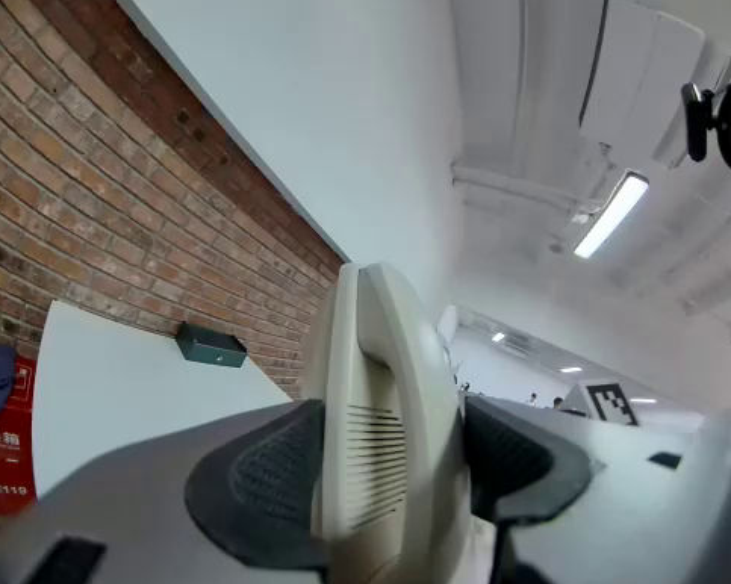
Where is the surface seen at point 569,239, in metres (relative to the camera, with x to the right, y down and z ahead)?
(2.434, -0.637, 2.087)

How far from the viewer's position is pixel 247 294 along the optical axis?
0.97 m

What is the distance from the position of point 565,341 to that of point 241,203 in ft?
13.04

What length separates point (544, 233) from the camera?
2.28 m

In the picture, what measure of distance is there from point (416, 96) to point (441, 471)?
1594mm

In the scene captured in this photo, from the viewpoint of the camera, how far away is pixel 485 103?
1418 millimetres

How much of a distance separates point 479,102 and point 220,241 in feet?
6.99

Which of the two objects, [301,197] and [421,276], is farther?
[421,276]

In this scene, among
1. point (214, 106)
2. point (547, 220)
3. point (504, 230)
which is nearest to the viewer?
point (214, 106)

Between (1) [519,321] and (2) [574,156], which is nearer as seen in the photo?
(2) [574,156]

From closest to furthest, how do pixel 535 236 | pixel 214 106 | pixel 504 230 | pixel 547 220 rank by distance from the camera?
pixel 214 106, pixel 547 220, pixel 535 236, pixel 504 230

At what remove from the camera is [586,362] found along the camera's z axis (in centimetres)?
250.2

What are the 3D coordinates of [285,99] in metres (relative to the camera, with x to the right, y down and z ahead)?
(-0.273, -0.612, 0.595)

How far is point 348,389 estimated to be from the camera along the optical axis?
89 millimetres

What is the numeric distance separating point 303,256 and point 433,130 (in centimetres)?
126.6

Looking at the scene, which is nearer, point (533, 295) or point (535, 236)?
point (535, 236)

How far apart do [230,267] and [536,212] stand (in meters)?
2.85

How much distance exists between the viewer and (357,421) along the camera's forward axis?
0.09 m

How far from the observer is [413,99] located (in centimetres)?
106.4

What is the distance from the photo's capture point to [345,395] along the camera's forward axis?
8.8 cm

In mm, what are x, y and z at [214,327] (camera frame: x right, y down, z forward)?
(-638, 148, 887)

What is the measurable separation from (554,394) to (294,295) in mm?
6368

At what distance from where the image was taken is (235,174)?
2.377ft
